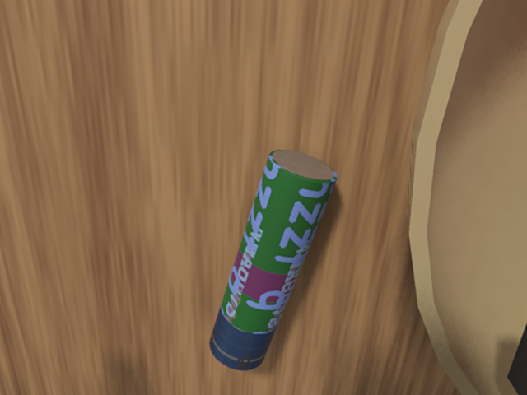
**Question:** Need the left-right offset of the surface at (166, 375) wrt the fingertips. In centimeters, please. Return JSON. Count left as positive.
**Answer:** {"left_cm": 3.2}

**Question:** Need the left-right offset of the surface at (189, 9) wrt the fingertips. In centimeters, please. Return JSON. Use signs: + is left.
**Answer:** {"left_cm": 1.4}

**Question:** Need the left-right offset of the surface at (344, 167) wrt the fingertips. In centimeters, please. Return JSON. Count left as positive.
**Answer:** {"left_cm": -2.5}

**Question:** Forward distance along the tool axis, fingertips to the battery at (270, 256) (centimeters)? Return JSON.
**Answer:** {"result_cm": 2.8}

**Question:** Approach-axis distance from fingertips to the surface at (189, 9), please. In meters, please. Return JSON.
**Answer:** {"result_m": 0.045}

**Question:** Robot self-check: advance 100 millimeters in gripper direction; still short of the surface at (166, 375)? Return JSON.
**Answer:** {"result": false}

